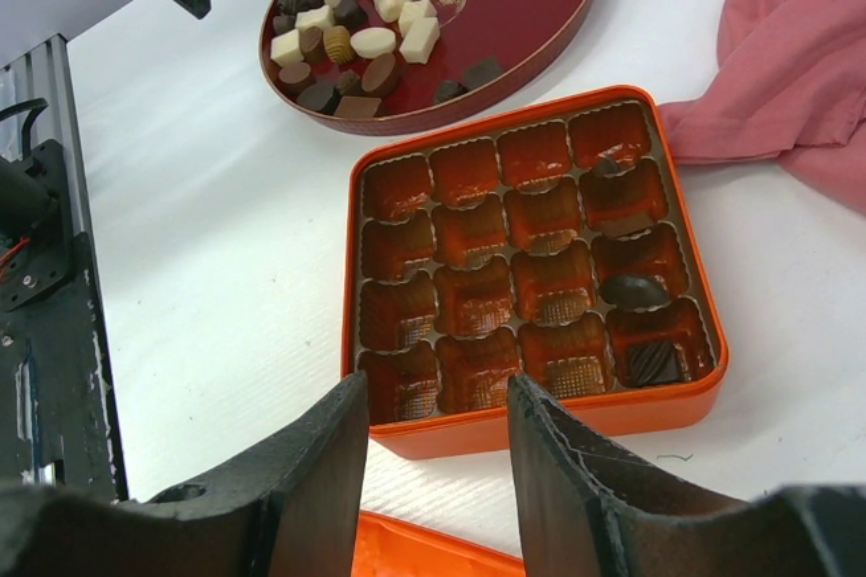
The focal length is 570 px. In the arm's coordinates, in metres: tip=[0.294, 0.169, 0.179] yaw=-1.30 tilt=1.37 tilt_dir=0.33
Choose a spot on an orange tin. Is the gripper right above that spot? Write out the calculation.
Orange tin: pixel (497, 225)
Where the gripper would land: (531, 497)
Error right in the picture ≈ -0.005 m
Error up in the picture ≈ 0.153 m
Picture right, in the arm's axes = (cos(yaw), sin(yaw)) = (cos(-1.30), sin(-1.30)) = (0.267, -0.964)
Picture up, in the arm's axes = (-sin(yaw), cos(yaw)) = (0.964, 0.267)
Move = error right · picture right + error up · picture up = -0.005 · (0.267, -0.964) + 0.153 · (0.964, 0.267) = (0.146, 0.046) m
Goal = tip + move = (0.294, 0.169) + (0.146, 0.046) = (0.440, 0.215) m
Length of the move = √(0.146² + 0.046²) = 0.153 m
Lined up (within 0.02 m)? 0.153 ≥ 0.02, so no
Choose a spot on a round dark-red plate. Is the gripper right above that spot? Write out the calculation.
Round dark-red plate: pixel (517, 32)
Where the gripper would land: (531, 497)
Error right in the picture ≈ 0.017 m (measured parallel to the ground, though from here the point appears left of the landing spot)
Error up in the picture ≈ 0.346 m
Picture right, in the arm's axes = (cos(yaw), sin(yaw)) = (cos(-1.30), sin(-1.30)) = (0.267, -0.964)
Picture up, in the arm's axes = (-sin(yaw), cos(yaw)) = (0.964, 0.267)
Move = error right · picture right + error up · picture up = 0.017 · (0.267, -0.964) + 0.346 · (0.964, 0.267) = (0.338, 0.076) m
Goal = tip + move = (0.294, 0.169) + (0.338, 0.076) = (0.632, 0.245) m
Length of the move = √(0.338² + 0.076²) = 0.346 m
Lined up (within 0.02 m)? 0.346 ≥ 0.02, so no
